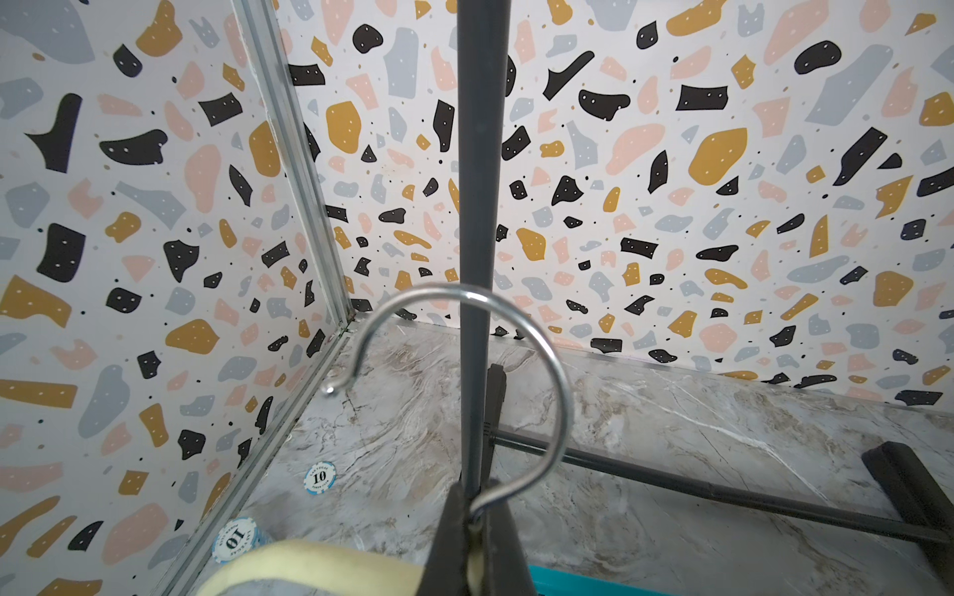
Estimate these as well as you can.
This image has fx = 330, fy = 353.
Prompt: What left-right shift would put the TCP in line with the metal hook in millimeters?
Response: left by 2 mm

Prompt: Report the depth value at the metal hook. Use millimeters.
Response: 74 mm

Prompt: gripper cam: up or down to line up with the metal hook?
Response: up

